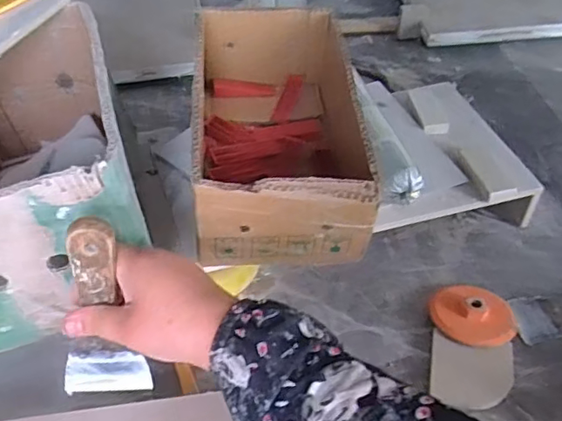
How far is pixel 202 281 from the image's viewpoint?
40.0cm

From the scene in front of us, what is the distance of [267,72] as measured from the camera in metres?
0.650

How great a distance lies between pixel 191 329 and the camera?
0.364 metres

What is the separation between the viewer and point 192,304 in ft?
1.206

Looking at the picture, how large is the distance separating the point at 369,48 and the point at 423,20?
9.0 centimetres

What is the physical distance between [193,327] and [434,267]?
325 millimetres

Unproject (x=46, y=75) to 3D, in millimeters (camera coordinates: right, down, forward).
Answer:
(-245, -141, 577)

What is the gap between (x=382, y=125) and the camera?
58.1cm

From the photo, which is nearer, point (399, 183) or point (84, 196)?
point (84, 196)

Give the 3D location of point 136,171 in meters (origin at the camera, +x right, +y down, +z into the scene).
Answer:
(-0.158, -0.043, 0.609)

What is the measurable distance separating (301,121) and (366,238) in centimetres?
18.2

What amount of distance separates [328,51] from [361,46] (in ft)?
0.957

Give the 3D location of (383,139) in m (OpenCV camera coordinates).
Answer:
(0.101, -0.070, 0.563)

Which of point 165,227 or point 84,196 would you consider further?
point 165,227

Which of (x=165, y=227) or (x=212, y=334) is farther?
(x=165, y=227)

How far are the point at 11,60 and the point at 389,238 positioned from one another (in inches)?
17.50

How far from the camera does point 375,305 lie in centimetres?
57.2

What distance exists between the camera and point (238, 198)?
430 mm

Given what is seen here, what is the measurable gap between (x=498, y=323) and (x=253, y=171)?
0.272m

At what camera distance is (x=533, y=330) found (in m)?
0.547

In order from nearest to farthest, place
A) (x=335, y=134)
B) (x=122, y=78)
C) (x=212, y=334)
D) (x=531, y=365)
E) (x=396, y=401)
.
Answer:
(x=396, y=401), (x=212, y=334), (x=531, y=365), (x=335, y=134), (x=122, y=78)

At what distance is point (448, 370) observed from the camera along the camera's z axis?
0.514 m

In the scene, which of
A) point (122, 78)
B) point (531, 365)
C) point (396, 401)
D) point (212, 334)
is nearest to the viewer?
point (396, 401)
